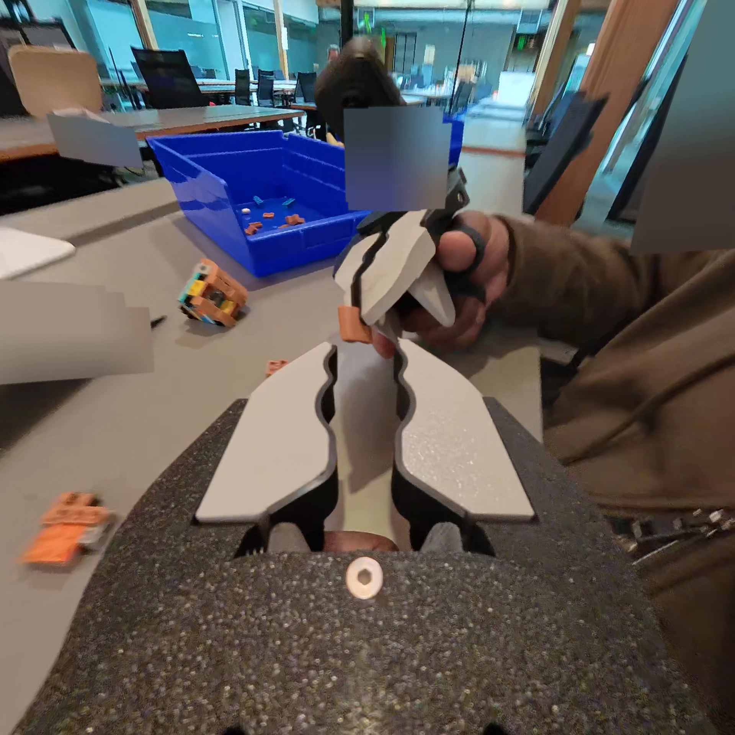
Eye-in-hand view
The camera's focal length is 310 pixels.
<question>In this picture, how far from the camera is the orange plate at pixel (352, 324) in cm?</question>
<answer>14.2cm.</answer>
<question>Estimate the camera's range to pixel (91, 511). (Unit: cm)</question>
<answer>15.9cm.</answer>
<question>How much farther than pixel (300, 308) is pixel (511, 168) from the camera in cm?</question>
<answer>84.6cm.</answer>
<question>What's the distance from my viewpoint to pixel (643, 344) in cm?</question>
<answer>25.2cm.</answer>
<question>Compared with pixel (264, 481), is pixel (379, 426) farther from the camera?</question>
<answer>Yes.</answer>
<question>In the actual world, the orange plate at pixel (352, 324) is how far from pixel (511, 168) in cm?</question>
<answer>138.0cm.</answer>
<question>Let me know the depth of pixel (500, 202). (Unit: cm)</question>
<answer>75.9cm.</answer>
